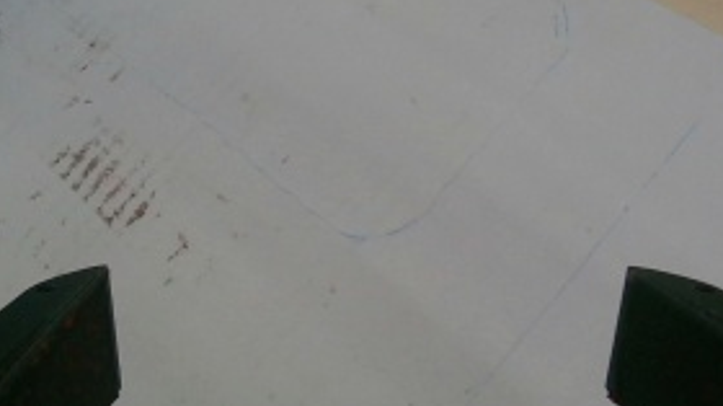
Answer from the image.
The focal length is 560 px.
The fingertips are 6.0 inches off the table.
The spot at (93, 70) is 0.0 inches above the table.
